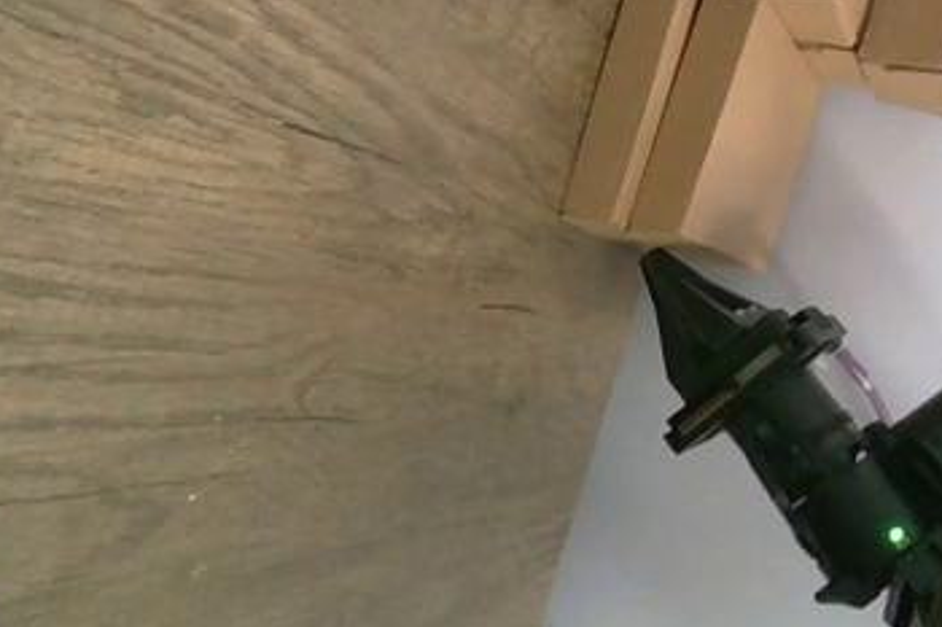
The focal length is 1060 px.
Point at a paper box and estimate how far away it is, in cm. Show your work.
Location: (741, 111)
Edge pixels: (699, 246), (772, 10)
Apparent size = √((772 − 699)² + (246 − 10)²) = 247 px
Real size ≈ 13.2 cm
Depth = focal length × real size / apparent size = 1060 × 13.2 / 247 = 56.6 cm
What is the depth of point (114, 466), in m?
0.319
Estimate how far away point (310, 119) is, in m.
0.358
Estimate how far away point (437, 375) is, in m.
0.491
